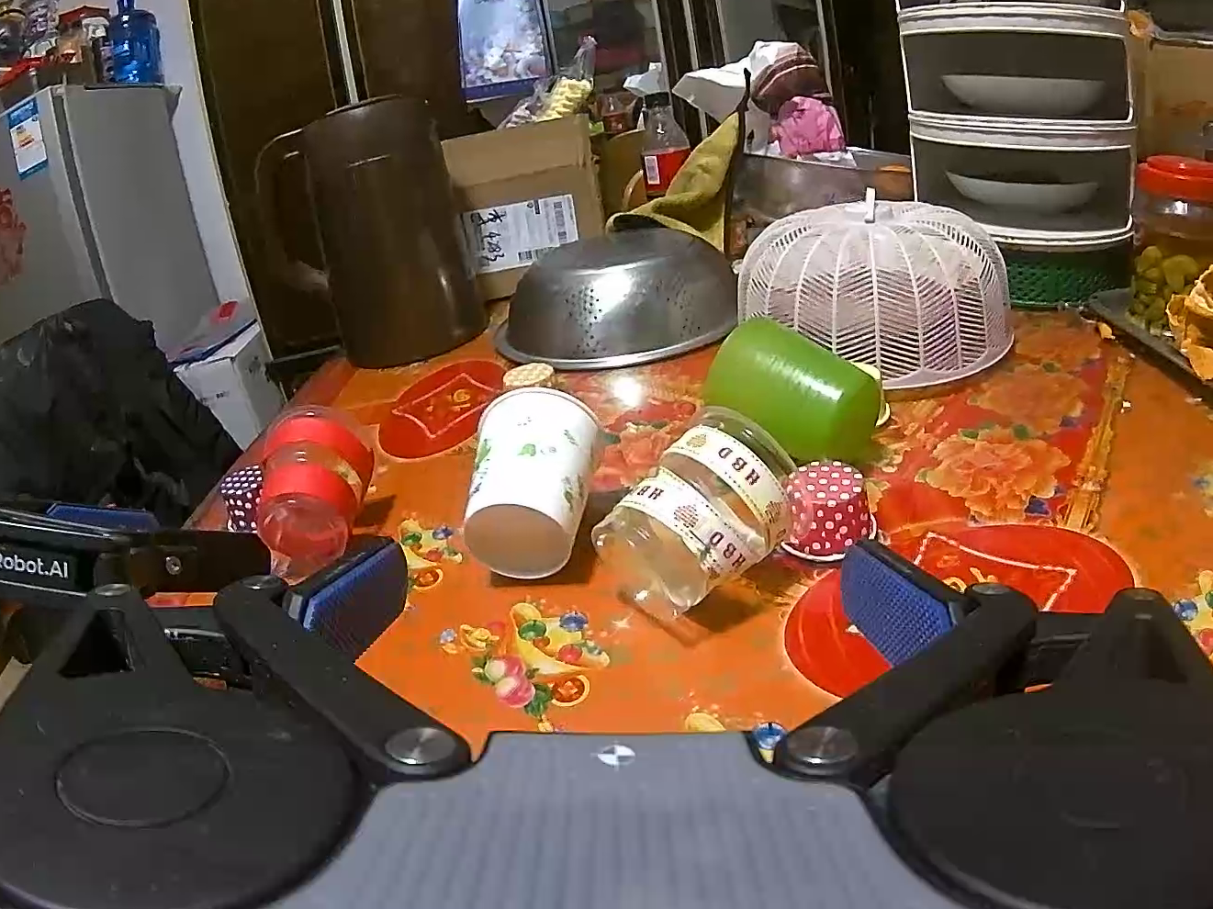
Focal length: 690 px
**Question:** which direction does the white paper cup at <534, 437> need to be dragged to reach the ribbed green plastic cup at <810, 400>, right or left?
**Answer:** right

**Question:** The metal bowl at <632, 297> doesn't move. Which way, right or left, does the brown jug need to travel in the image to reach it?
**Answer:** right

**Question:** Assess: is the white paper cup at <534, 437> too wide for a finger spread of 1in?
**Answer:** Yes

